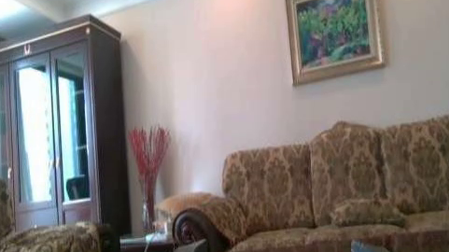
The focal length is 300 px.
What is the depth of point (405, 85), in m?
2.532
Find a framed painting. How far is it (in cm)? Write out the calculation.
Position in the image: (334, 32)
Opposite edges: (289, 31), (379, 22)
Span in pixels = √((379 − 289)² + (31 − 22)²) = 90 px
True span ≈ 78.1 cm
Distance = focal length × true span / span in pixels = 300 × 78.1 / 90 = 260.3 cm
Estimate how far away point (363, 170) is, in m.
2.276
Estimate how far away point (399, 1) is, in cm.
256.9
